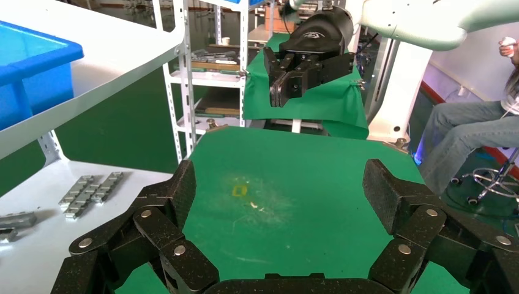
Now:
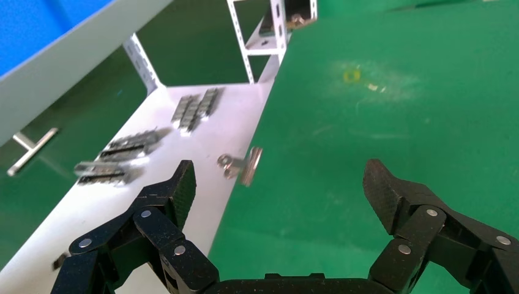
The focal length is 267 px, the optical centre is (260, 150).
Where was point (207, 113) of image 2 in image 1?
[103, 199]
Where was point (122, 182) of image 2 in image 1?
out of view
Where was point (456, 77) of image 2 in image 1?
[320, 206]
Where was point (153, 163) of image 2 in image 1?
[17, 252]
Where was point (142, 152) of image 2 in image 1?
[6, 239]
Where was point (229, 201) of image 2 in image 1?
out of view
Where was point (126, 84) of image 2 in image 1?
hidden
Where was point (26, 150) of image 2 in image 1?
out of view
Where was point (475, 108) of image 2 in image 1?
[326, 240]
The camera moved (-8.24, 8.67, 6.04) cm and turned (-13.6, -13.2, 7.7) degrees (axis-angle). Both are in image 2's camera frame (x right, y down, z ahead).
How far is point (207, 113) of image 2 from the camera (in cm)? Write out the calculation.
In image 1: (103, 199)
Lens distortion: small
With the camera's turn undone = (103, 199) rotated by (13.6, 13.2, -7.7) degrees = (182, 148)
Shift in y = 148 - 113 = 35 px
Pixels from centre = 148 - 150 = -2 px
Depth = (focal length · move down - pixels from centre · move ahead) / shift = (267 · 8.67 - (-2) · 6.04) / 35 = (2314.89 - (-12.08)) / 35 = 2326.97 / 35 = 66.5 cm
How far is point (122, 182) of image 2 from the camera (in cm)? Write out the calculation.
In image 1: out of view, so can't triangulate
Estimated depth ≈ 55.2 cm
